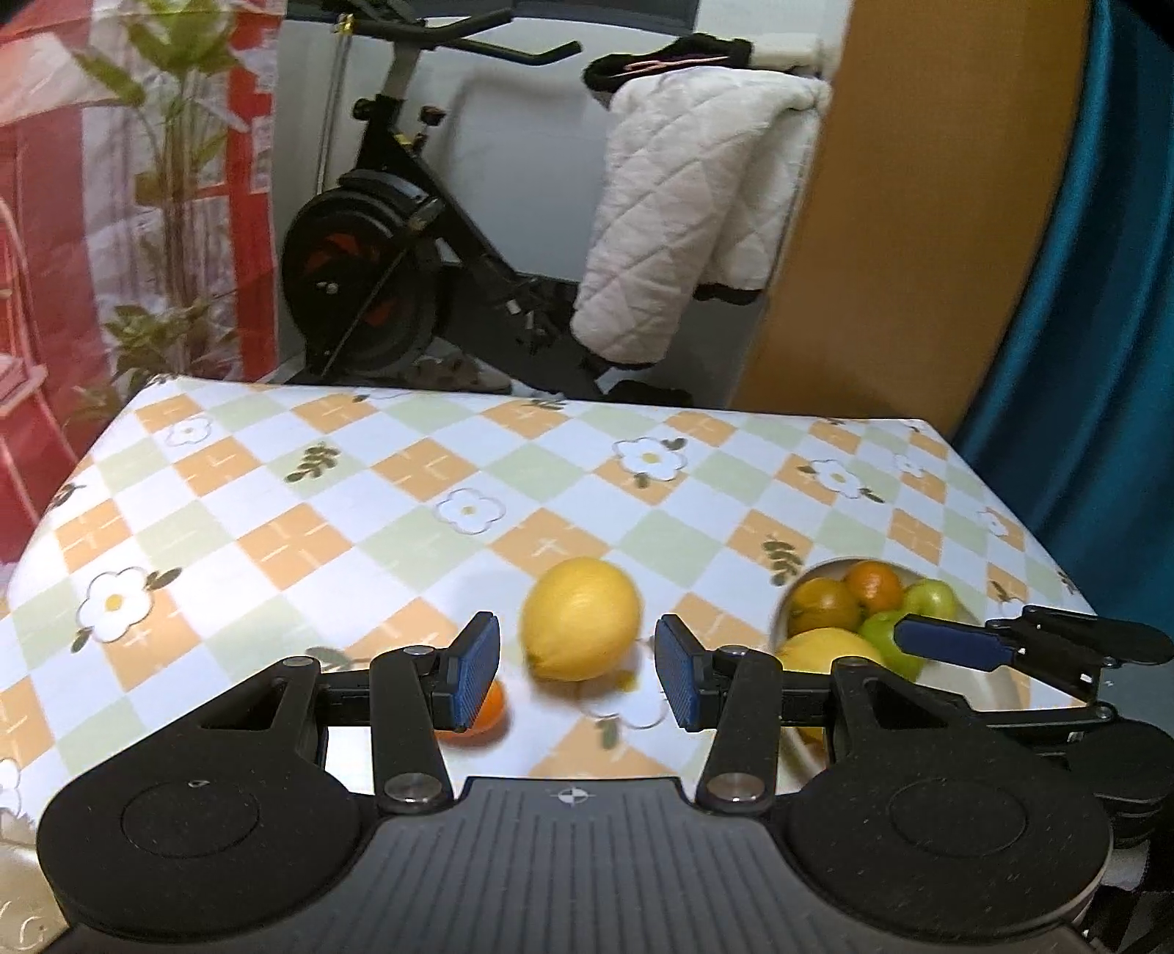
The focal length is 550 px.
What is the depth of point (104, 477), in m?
0.30
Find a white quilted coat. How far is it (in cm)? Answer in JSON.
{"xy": [706, 147], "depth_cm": 62.2}
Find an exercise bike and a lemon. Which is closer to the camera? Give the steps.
Exercise bike: pixel (368, 299), depth ≈ 109.4 cm
Lemon: pixel (580, 614), depth ≈ 23.7 cm
Compare the depths: 23.7 < 109.4
Closer to the camera: lemon
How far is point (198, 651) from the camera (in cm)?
22.6
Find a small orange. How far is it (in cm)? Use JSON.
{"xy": [874, 581], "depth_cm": 29.1}
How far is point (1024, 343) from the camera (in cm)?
49.7
